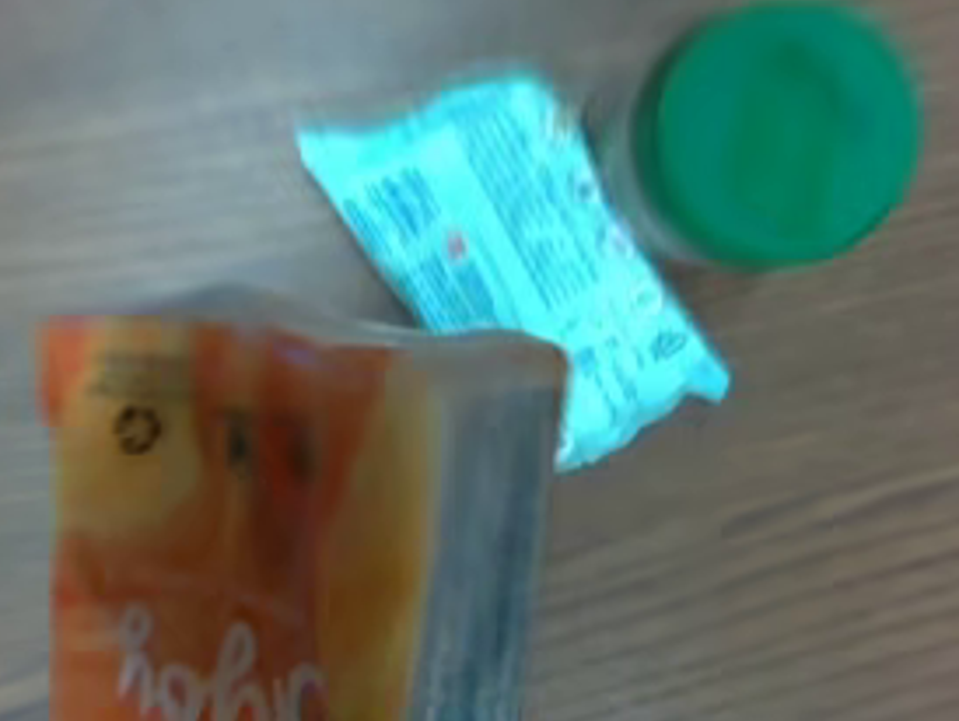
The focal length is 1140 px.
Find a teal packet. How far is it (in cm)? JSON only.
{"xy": [460, 187], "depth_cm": 32.6}
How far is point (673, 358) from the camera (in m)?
0.340
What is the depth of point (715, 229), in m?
0.270
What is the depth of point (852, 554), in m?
0.372
